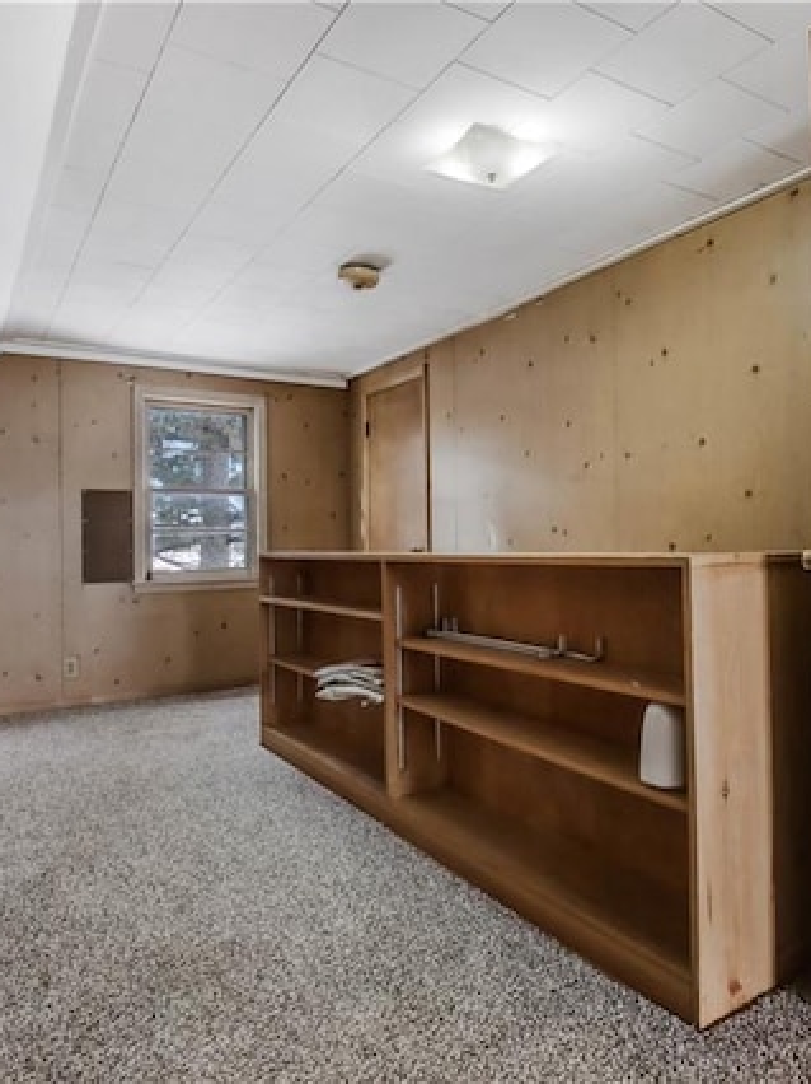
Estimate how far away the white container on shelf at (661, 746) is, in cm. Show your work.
Opposite edges: (661, 703), (661, 790)
Physical span ≈ 19.6 cm
Span in the image = 790 - 703 = 87 px
Focal length ≈ 750 px
Depth = focal length · physical span / span in the image = 750 · 19.6 / 87 = 169.0 cm
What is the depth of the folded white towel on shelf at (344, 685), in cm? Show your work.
Opposite edges: (314, 682), (385, 682)
Physical span ≈ 29.1 cm
Span in the image = 385 - 314 = 71 px
Depth = focal length · physical span / span in the image = 750 · 29.1 / 71 = 307.4 cm
